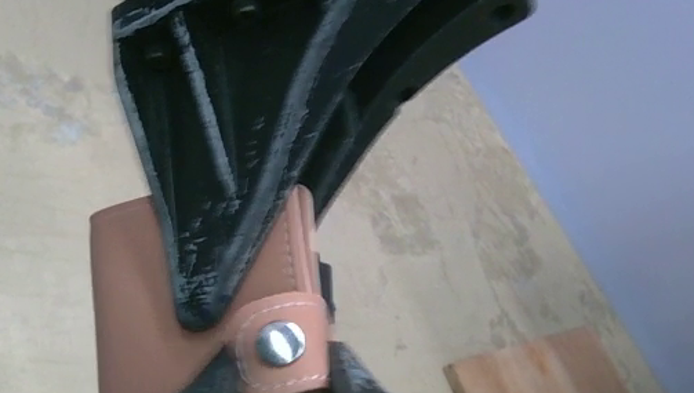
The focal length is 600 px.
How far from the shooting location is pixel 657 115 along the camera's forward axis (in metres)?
0.692

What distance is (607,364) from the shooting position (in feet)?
2.087

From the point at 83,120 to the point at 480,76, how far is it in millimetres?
561

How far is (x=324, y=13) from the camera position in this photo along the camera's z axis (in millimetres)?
146

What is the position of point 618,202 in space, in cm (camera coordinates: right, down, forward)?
(31.4, 0.8, 72.7)

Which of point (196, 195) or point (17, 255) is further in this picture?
point (17, 255)

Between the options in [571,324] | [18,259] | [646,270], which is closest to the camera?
[18,259]

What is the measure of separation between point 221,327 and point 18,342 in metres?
0.274

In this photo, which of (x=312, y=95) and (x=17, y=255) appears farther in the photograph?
(x=17, y=255)

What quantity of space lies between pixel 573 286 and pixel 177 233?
0.632 metres

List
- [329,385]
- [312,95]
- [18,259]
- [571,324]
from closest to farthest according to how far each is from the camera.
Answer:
[329,385]
[312,95]
[18,259]
[571,324]

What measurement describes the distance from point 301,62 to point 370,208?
45.3 centimetres

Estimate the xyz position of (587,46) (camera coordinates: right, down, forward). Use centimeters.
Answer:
(28.0, -17.5, 74.8)

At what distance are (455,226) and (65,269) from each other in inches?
15.86

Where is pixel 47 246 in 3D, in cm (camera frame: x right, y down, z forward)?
(-21.0, 3.4, 40.1)

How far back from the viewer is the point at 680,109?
2.213ft

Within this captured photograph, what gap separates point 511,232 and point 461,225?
7.5 centimetres

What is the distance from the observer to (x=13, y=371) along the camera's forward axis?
0.342 meters

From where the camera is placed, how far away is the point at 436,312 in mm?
563

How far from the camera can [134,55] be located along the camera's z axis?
15.9 centimetres

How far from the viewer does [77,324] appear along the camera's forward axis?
380 millimetres

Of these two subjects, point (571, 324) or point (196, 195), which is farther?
point (571, 324)

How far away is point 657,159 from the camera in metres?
0.694
